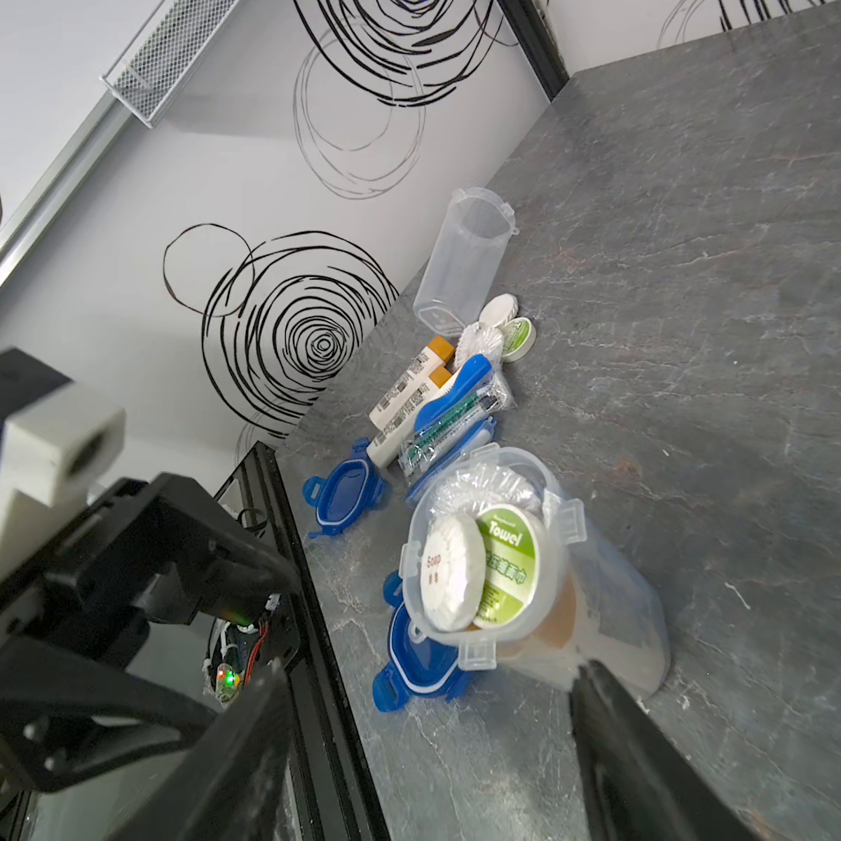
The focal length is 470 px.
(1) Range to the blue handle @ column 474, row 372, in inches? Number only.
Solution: 17.4
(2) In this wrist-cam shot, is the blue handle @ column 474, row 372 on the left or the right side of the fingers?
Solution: right
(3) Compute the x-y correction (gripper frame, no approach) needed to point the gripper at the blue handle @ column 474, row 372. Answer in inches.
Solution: right 1.5, down 2.9
